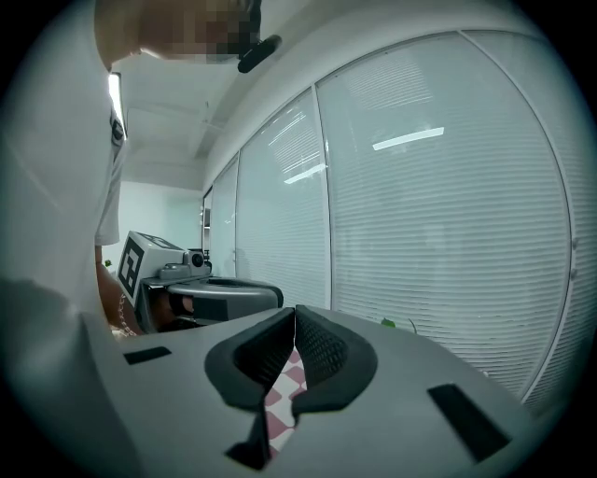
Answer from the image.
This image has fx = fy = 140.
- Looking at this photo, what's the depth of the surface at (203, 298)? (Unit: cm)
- roughly 9.8 centimeters
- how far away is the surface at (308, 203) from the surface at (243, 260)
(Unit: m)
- roughly 0.852 meters
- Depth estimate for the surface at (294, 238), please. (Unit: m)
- roughly 0.818 meters
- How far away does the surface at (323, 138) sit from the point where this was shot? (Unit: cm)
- roughly 68.5 centimeters
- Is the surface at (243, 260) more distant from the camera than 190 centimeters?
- no
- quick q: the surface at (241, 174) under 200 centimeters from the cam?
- yes
